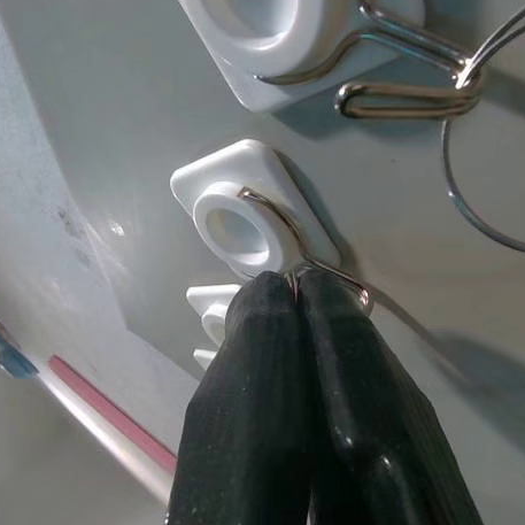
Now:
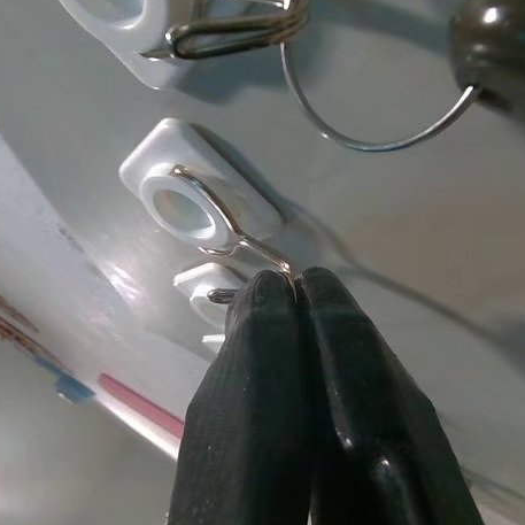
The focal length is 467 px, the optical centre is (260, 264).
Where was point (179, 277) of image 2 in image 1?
[193, 290]
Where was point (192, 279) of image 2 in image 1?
[208, 296]
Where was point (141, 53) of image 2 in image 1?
[260, 77]
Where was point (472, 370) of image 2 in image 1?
[487, 437]
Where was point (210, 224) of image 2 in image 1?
[264, 251]
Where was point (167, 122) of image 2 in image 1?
[248, 143]
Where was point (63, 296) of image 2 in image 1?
[38, 274]
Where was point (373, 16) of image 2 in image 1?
out of view
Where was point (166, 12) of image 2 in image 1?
[310, 46]
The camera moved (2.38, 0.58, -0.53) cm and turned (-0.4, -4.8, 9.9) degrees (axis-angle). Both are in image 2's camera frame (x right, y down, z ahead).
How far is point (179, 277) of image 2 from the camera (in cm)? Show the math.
In image 1: (193, 290)
Lens distortion: small
With the camera's turn undone = (193, 290) rotated by (0.4, 4.8, -9.9) degrees = (237, 294)
Disparity in x = 237 - 179 = 58 px
Pixels from centre = 237 - 260 = -23 px
Depth = (focal length × move right - pixels from centre × move ahead) / disparity = (467 × 2.38 - (-23) × (-0.53)) / 58 = (1111.46 - 12.19) / 58 = 1099.27 / 58 = 19.0 cm
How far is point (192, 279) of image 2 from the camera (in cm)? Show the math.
In image 1: (208, 296)
Lens distortion: small
With the camera's turn undone = (208, 296) rotated by (0.4, 4.8, -9.9) degrees = (253, 298)
Disparity in x = 253 - 192 = 61 px
Pixels from centre = 253 - 260 = -7 px
Depth = (focal length × move right - pixels from centre × move ahead) / disparity = (467 × 2.38 - (-7) × (-0.53)) / 61 = (1111.46 - 3.71) / 61 = 1107.75 / 61 = 18.2 cm
